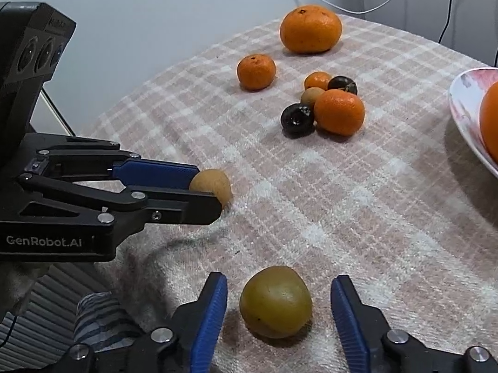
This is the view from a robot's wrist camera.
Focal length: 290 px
In the robot's view, is the smooth olive-yellow fruit located at column 275, row 302 wider than 0.01 m? True or false? True
To put the smooth olive-yellow fruit located at column 275, row 302 at the soft woven cloth located at column 391, row 241, which way in the frame must it move? Answer with up or down. Up
Determine if the smooth olive-yellow fruit located at column 275, row 302 sits right or left of the soft woven cloth located at column 391, row 241 in the picture. Left
